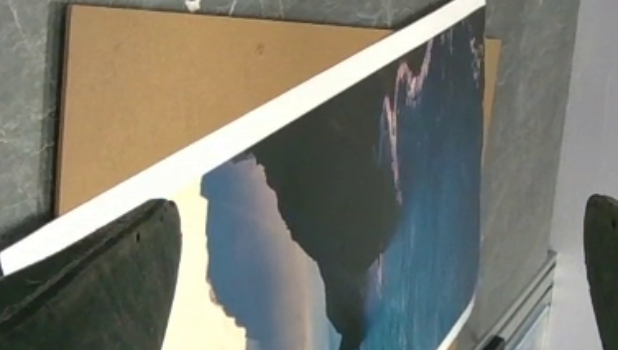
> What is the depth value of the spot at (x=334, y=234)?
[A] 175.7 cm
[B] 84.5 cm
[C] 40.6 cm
C
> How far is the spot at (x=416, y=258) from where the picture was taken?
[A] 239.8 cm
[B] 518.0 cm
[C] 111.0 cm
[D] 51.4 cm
D
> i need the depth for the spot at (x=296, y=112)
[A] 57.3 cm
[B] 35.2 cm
B
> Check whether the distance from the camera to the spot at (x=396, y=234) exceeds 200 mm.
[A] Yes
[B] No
A
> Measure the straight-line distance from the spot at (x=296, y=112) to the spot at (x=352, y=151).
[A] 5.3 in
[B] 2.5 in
B
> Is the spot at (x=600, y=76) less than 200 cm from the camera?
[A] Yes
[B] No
A
